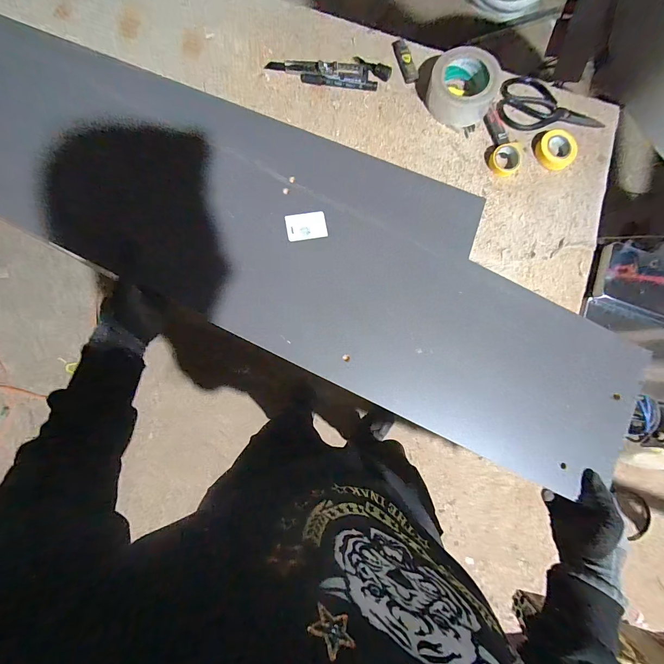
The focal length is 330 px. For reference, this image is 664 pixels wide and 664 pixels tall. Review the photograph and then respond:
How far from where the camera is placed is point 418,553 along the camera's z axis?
318 mm

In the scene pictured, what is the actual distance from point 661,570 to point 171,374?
255.5 cm

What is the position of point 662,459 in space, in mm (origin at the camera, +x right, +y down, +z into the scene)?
(985, 380, 975)

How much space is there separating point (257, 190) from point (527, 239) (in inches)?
18.27

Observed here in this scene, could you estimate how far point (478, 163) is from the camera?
0.580 meters

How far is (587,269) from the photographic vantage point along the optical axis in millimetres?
570

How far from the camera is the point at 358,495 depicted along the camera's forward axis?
1.171ft

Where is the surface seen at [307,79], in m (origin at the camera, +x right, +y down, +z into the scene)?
(-0.042, -0.443, 0.574)

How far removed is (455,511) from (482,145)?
148.2 centimetres

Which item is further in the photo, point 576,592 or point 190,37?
point 190,37

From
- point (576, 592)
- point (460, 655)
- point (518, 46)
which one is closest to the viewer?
point (460, 655)

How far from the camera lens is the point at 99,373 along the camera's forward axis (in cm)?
41.9

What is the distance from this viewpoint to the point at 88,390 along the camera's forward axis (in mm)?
407

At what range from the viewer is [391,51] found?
0.592 meters

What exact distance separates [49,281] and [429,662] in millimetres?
1925

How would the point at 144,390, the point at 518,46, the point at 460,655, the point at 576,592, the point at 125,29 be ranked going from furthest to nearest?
the point at 518,46
the point at 144,390
the point at 125,29
the point at 576,592
the point at 460,655

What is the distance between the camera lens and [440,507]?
148.0cm

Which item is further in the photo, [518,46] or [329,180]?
[518,46]

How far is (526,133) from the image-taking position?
0.586 m

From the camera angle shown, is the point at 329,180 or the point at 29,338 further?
the point at 29,338

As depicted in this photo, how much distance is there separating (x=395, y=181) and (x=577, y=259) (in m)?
0.351

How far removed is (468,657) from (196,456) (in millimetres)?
1469

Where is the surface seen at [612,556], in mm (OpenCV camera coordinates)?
(372, 298, 434)
